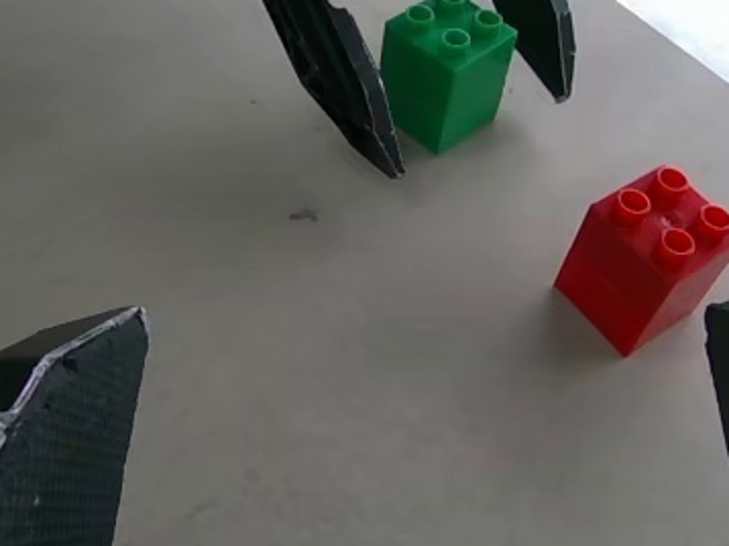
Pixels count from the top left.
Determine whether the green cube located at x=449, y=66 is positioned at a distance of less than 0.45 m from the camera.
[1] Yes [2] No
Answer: 1
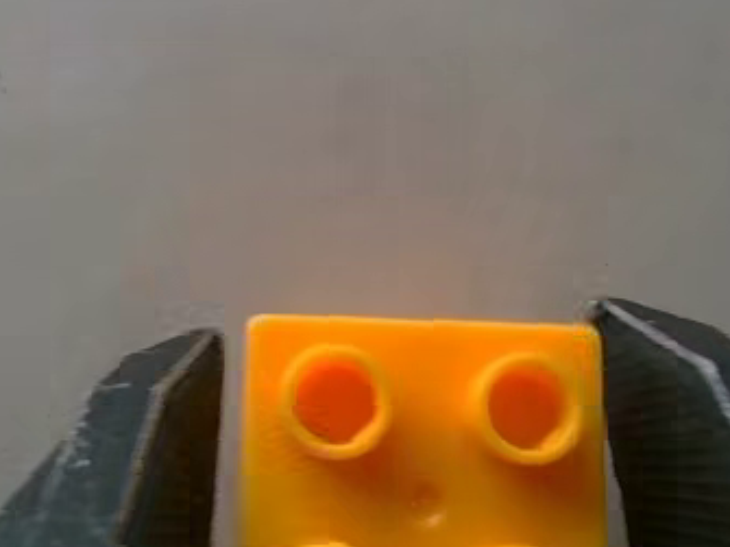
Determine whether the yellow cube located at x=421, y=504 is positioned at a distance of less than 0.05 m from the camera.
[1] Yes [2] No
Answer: 2
